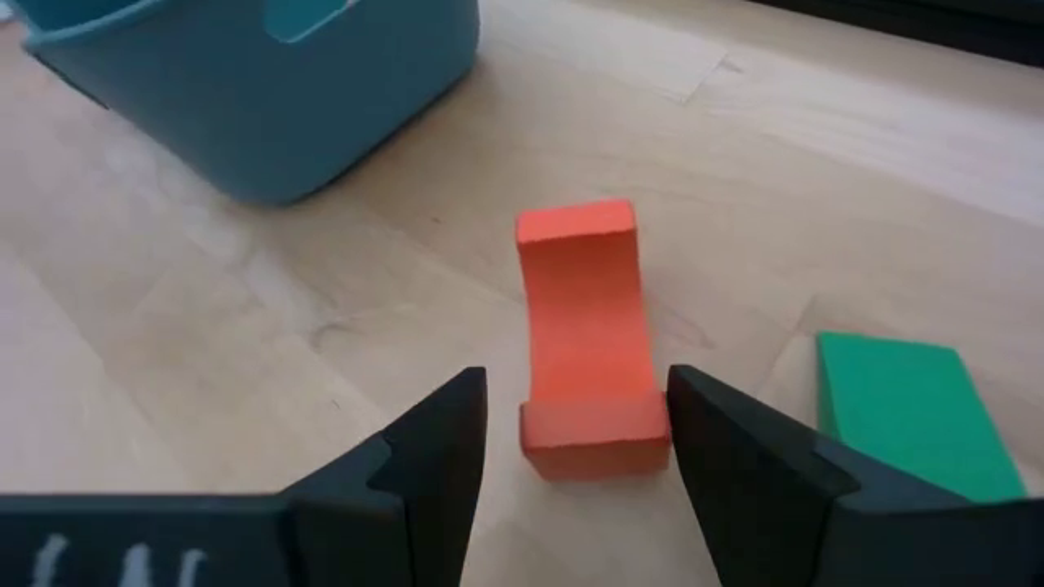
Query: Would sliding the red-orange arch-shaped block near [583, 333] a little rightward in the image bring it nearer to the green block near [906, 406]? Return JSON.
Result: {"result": "yes"}
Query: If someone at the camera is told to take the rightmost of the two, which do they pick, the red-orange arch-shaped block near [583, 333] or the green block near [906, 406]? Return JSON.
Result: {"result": "the green block"}
